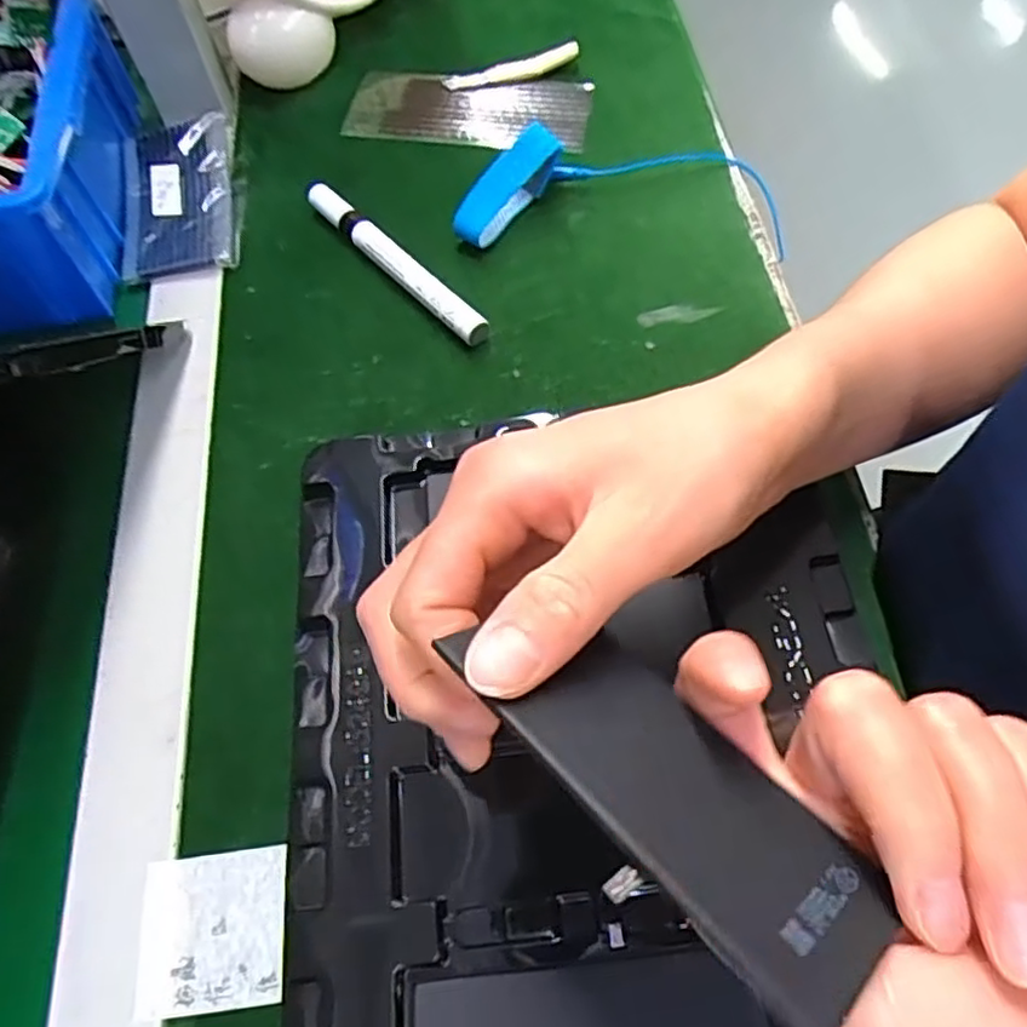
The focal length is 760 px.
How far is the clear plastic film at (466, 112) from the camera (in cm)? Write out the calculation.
Edge pixels: (350, 106), (590, 117)
True span parallel to the image plane ~ 15.0 cm
Apparent span = sqrt((590 - 350)**2 + (117 - 106)**2) = 240 px
Distance from the camera = focal length * true span / apparent span = 760 * 15.0 / 240 = 47.5 cm
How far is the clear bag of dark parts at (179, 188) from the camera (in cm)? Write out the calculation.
Edge pixels: (179, 125), (179, 273)
True span parallel to the image plane ~ 8.5 cm
Apparent span = 273 - 125 = 148 px
Distance from the camera = focal length * true span / apparent span = 760 * 8.5 / 148 = 43.6 cm
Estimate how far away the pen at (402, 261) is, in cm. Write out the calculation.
Edge pixels: (310, 187), (484, 339)
True span parallel to the image plane ~ 12.4 cm
Apparent span = sqrt((484 - 310)**2 + (339 - 187)**2) = 231 px
Distance from the camera = focal length * true span / apparent span = 760 * 12.4 / 231 = 40.8 cm
